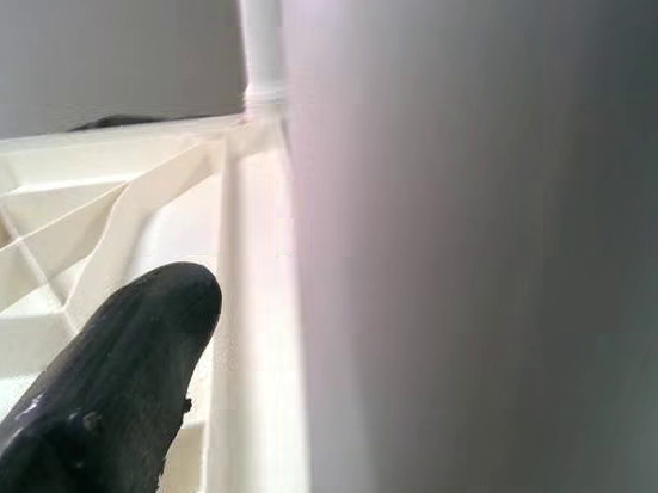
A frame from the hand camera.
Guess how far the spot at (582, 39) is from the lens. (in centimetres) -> 10.9 centimetres
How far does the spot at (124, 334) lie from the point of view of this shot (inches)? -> 2.7 inches
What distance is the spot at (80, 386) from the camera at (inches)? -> 2.3 inches
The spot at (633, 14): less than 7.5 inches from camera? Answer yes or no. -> yes
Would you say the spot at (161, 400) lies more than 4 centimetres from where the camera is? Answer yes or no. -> yes
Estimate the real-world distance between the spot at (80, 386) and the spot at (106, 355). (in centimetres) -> 0.5 centimetres
